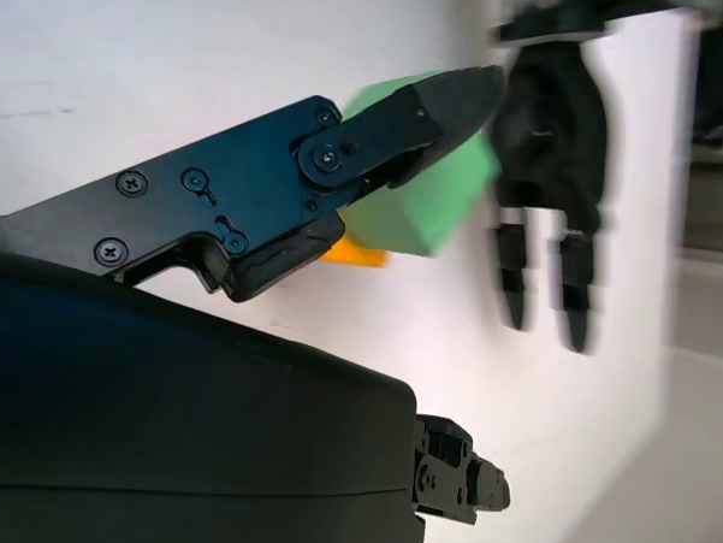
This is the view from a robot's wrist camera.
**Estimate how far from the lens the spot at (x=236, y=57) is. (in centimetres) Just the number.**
26.0

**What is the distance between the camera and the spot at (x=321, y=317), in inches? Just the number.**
13.0

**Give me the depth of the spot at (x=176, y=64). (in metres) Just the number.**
0.241

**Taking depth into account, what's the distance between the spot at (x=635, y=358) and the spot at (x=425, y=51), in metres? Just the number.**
0.615

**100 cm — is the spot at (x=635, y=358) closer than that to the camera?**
Yes

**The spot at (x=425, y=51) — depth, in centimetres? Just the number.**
34.2

